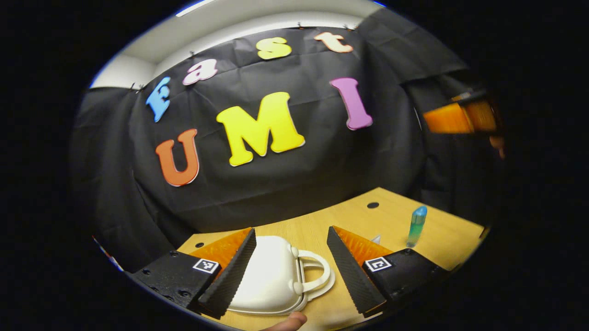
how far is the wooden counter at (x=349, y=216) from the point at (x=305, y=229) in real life approximately 19.1 centimeters
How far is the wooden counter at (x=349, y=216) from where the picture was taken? approximately 53.7 centimeters
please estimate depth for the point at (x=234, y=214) approximately 60.1 centimeters
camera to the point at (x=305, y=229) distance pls approximately 53.3 centimeters
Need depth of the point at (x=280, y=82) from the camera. approximately 54.4 centimeters
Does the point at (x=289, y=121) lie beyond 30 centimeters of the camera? yes
